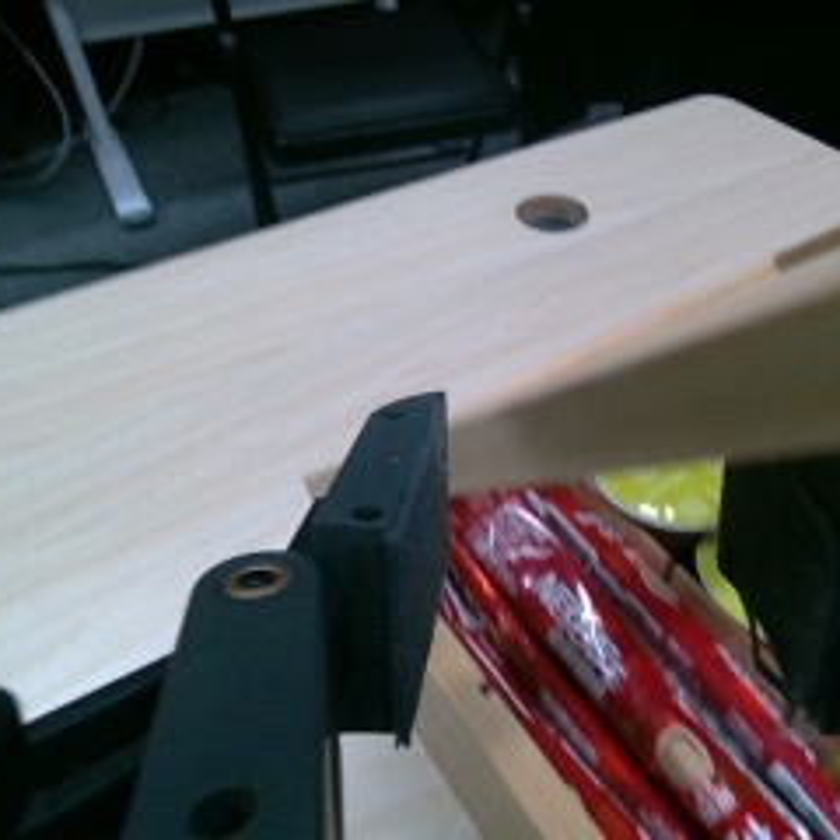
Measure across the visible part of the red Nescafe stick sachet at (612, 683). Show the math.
Physical size ≈ 2.0 cm
Edge pixels: (592, 701), (649, 653)
Size in pixels = √((649 − 592)² + (701 − 653)²) = 75 px
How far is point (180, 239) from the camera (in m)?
1.60
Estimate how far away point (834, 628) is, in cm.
7.6
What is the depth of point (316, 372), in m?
0.40
